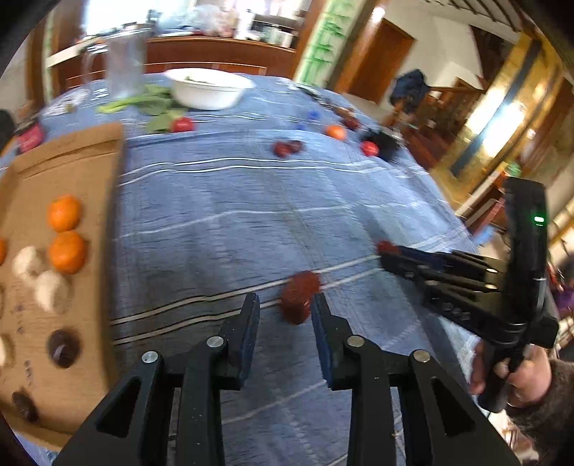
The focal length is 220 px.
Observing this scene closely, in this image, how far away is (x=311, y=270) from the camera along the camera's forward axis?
18.9 cm

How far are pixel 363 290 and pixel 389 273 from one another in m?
0.044

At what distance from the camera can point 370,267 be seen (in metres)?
0.212

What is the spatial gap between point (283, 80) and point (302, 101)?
13.3cm

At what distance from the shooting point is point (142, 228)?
15.9 cm

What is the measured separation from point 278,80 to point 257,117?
0.879ft

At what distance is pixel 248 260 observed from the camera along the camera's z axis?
17.6cm

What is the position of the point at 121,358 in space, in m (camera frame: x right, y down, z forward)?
(-0.110, 0.079, 0.101)

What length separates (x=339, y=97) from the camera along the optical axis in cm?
55.1

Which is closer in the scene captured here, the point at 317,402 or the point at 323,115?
the point at 317,402

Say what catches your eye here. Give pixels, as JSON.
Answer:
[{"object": "cardboard tray", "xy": [89, 168]}]

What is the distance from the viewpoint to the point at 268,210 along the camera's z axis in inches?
8.42

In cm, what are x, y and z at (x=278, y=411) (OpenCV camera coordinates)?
(-0.5, 11.4, 11.6)

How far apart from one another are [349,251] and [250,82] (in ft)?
1.072

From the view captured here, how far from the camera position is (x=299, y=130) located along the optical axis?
0.331 metres

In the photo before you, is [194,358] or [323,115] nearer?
[194,358]

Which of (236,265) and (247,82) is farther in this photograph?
(247,82)

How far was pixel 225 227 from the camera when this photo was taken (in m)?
0.187
